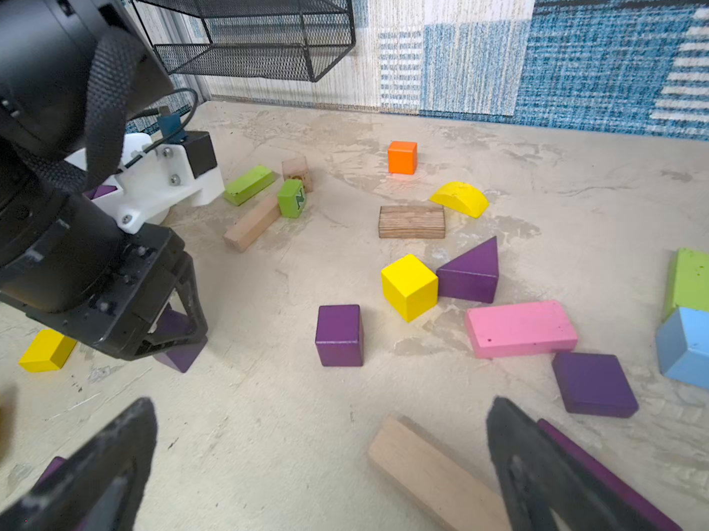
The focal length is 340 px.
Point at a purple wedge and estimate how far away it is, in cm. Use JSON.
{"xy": [471, 275], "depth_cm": 24.3}
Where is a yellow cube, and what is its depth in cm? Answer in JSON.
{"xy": [408, 288], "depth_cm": 24.2}
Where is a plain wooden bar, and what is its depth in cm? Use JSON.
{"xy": [423, 474], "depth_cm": 17.5}
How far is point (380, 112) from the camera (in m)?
0.567
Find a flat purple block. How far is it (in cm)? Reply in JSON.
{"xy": [592, 384], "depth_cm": 19.1}
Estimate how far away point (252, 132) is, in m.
0.560
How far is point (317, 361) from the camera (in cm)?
24.7
